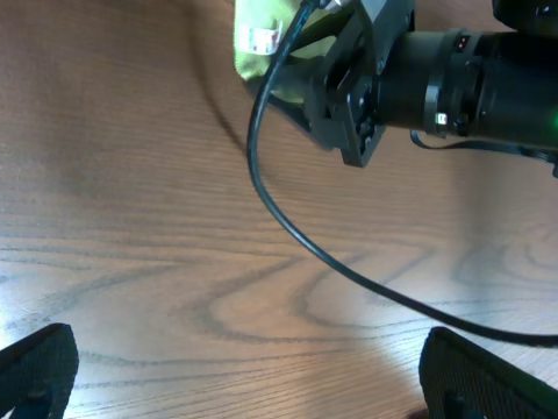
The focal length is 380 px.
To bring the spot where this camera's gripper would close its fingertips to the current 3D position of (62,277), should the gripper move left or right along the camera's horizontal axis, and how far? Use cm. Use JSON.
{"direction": "left", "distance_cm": 13.0}

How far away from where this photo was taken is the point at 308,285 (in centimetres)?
34.9

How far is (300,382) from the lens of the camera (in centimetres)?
35.2

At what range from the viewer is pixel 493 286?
53.3 cm

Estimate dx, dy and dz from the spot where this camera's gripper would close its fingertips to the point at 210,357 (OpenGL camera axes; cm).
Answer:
(-4.5, -8.4, -20.2)

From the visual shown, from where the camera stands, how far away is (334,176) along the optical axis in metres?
0.356

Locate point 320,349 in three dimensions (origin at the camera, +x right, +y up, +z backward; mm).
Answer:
(38, -133, -363)

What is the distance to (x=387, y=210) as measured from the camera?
0.401 m

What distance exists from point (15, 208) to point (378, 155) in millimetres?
314

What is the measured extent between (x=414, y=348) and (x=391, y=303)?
0.245ft

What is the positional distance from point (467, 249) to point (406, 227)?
12.4 centimetres

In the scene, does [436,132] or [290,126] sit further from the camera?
[290,126]

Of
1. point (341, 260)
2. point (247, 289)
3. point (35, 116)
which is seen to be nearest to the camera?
point (35, 116)

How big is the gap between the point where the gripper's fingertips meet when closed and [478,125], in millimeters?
176

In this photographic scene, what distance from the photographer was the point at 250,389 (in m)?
0.321

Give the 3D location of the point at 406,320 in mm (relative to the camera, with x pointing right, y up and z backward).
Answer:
(140, -123, -433)

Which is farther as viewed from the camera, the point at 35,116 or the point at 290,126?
the point at 290,126

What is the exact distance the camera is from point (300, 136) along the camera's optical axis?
330mm

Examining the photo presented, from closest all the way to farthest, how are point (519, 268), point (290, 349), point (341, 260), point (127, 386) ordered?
point (127, 386) < point (290, 349) < point (341, 260) < point (519, 268)

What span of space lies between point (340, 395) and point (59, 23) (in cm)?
39.4

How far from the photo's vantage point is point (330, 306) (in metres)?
0.366

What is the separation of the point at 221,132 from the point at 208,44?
6.4 centimetres

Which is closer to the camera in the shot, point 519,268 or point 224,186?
point 224,186

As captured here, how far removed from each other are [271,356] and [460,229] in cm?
28.9

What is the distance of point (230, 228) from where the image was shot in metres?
0.298

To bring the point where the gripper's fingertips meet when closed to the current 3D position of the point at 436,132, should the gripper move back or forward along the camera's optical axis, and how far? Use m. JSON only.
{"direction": "forward", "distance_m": 0.126}

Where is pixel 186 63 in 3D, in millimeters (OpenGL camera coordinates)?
(-67, 105, -267)
